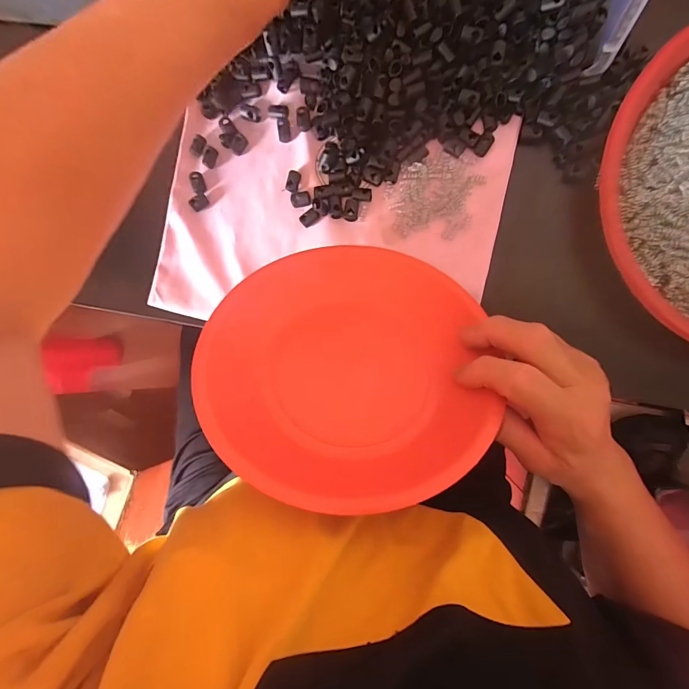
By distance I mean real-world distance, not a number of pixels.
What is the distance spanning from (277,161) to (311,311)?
0.128m

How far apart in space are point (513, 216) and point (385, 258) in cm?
10.2

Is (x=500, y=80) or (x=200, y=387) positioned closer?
(x=200, y=387)

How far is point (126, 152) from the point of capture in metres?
0.216

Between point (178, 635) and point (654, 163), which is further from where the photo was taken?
point (654, 163)

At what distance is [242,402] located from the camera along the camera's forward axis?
0.238 m

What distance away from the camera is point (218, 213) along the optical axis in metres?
0.327

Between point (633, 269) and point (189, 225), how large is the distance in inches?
13.08

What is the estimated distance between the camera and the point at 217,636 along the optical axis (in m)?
0.150

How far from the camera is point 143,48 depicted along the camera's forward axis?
202 mm

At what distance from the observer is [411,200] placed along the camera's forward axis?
29.6 centimetres

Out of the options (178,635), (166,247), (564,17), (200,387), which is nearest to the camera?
(178,635)

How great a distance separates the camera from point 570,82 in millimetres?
271

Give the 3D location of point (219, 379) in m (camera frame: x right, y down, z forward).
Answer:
(-0.077, 0.024, 0.239)

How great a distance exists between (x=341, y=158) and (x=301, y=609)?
0.300 meters

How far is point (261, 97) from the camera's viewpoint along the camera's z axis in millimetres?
324

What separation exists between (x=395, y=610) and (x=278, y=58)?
381 mm

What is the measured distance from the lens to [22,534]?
150 mm

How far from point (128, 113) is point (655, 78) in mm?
321

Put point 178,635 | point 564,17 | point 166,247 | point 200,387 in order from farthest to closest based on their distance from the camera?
point 166,247 > point 564,17 > point 200,387 > point 178,635

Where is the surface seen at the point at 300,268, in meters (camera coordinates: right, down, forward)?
(-0.033, -0.056, 0.298)

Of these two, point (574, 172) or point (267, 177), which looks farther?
point (267, 177)

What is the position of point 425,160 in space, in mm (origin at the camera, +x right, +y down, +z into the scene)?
(63, -138, 295)
